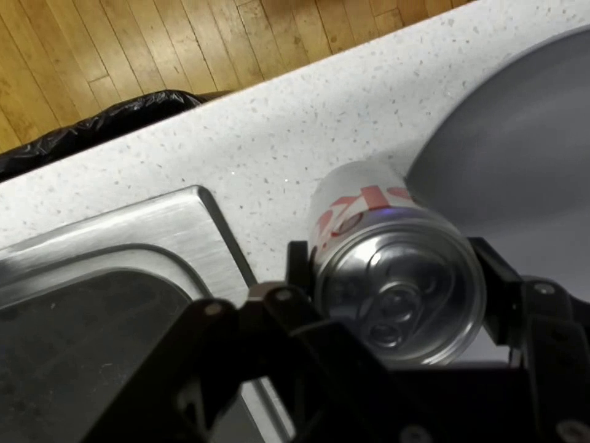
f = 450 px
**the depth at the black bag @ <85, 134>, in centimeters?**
62.6 centimeters.

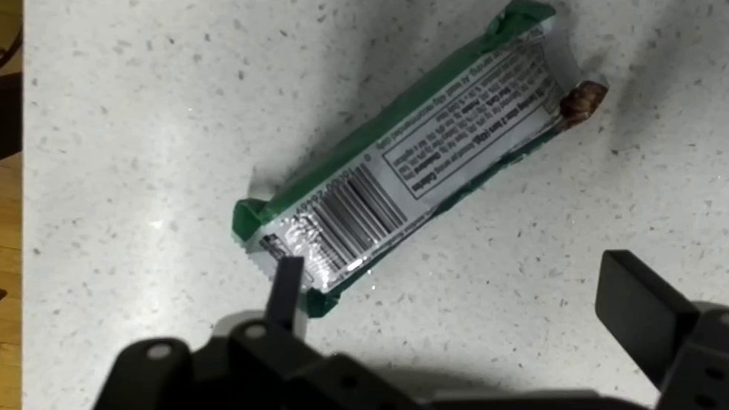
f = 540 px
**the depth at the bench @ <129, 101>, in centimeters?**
18.9 centimeters.

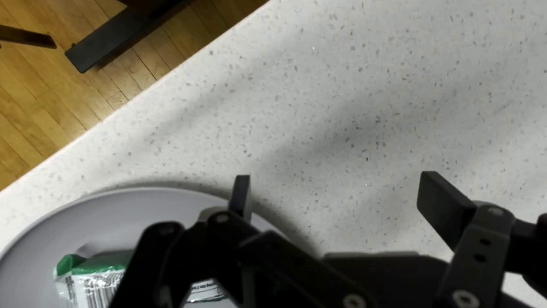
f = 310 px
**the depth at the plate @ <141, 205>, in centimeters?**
22.3 centimeters.

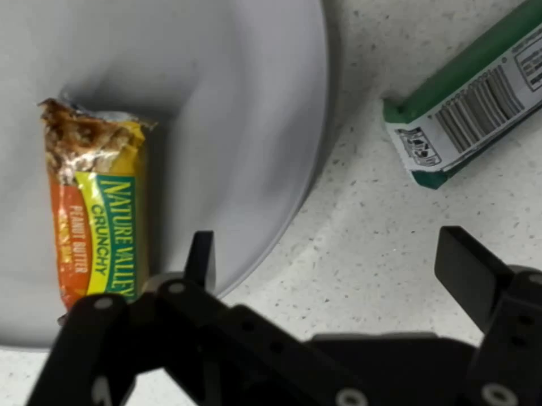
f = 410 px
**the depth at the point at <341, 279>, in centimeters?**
24.4 centimeters.

